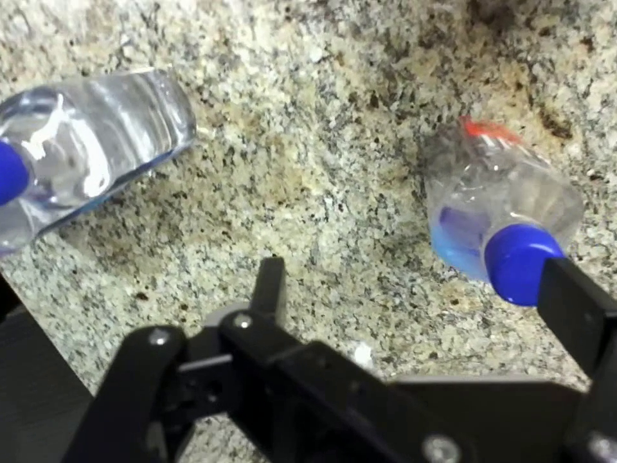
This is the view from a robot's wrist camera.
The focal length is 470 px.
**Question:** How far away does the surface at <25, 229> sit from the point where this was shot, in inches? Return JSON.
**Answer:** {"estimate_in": 11.2}

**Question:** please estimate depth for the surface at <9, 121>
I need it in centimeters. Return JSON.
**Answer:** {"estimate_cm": 23.8}

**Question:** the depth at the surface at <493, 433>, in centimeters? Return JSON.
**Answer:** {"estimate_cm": 8.2}

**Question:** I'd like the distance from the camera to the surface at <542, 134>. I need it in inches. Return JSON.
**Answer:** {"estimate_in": 12.9}

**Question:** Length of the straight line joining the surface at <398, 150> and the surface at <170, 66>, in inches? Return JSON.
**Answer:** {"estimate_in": 7.2}

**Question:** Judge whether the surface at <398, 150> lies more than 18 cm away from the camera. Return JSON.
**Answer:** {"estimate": true}

